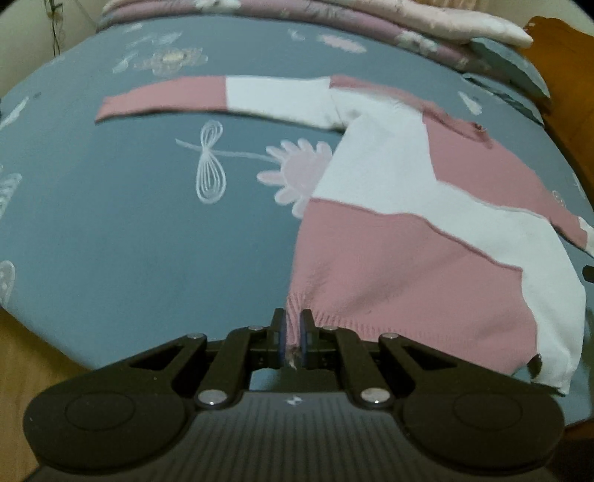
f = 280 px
### Any idea how far the grey-blue bedsheet at (130, 230) is from the surface at (277, 215)? (in inches)
It comes to 6.1 in.

### Determine whether the grey-blue bedsheet at (130, 230) is positioned at a distance of less than 20 in from the camera. Reply YES or NO.
YES

### The surface at (277, 215) is it farther from camera than the surface at (309, 15)? Reply YES or NO.
NO

### Depth of the surface at (369, 126) from the viewer? (in inches)
It's about 14.7 in away.

